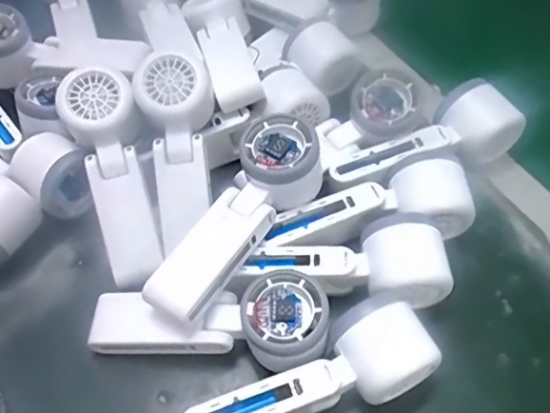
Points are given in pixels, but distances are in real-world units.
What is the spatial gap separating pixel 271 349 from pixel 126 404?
0.368ft

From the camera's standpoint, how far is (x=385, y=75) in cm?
45.8

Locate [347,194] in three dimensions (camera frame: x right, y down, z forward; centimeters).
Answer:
(5.5, -0.9, 42.3)

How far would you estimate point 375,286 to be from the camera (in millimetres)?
384

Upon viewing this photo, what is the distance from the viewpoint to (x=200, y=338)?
37.6cm

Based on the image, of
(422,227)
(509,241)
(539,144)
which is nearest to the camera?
(422,227)

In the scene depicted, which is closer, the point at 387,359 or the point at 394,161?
the point at 387,359

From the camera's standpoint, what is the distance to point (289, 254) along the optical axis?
0.398 meters

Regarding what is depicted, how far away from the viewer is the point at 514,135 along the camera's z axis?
0.462 m

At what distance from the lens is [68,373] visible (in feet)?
1.274

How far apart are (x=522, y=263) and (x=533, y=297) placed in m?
0.028

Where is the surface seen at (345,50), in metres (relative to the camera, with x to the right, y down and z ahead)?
(0.065, -0.142, 0.508)

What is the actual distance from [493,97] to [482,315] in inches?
6.92

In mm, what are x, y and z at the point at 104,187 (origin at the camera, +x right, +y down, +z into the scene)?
(-130, -14, 424)

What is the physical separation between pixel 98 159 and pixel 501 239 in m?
0.318

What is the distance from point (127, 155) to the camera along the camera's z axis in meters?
0.416

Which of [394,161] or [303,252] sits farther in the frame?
[394,161]

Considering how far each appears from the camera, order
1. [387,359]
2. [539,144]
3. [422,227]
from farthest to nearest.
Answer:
1. [539,144]
2. [422,227]
3. [387,359]

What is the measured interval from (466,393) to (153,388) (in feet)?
0.707

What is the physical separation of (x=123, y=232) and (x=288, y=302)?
142mm

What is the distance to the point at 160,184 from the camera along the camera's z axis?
0.425 m

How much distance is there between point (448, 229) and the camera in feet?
1.401
